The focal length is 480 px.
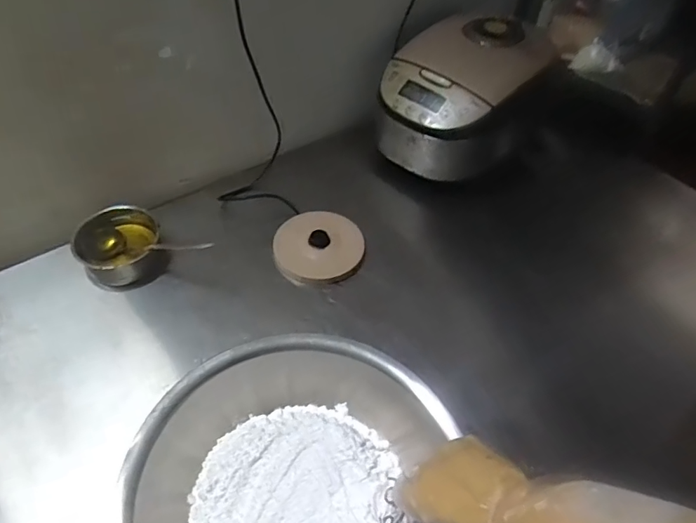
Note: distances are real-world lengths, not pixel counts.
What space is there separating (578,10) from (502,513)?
3.873ft

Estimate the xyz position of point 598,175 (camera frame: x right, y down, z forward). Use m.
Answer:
(0.680, -0.230, 1.372)

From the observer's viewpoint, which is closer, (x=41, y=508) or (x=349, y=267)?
(x=41, y=508)

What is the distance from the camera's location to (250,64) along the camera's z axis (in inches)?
31.22

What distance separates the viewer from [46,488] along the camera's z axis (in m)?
0.568

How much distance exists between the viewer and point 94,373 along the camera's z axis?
0.673 metres

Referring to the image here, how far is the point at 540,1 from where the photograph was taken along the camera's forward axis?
118.7cm

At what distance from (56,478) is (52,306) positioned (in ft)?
0.952

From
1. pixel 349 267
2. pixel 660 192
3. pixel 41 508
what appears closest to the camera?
pixel 41 508

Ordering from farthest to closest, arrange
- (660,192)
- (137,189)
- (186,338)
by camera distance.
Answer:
1. (660,192)
2. (137,189)
3. (186,338)

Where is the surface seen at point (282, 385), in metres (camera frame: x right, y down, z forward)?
(-0.094, 0.177, 0.664)

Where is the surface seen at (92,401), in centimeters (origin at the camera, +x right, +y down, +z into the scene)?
(-36.1, 19.8, 64.6)

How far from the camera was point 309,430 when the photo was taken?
1.964 feet

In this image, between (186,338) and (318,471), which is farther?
(186,338)

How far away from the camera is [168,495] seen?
58.3 centimetres

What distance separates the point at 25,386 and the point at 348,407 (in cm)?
46.6

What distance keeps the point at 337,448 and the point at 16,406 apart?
458 millimetres

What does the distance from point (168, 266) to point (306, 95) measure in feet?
1.333

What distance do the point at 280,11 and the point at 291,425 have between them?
64.0cm

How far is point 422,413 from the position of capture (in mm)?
568

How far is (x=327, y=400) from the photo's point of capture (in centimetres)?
65.6

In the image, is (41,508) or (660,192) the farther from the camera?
(660,192)

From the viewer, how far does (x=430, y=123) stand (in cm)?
87.1
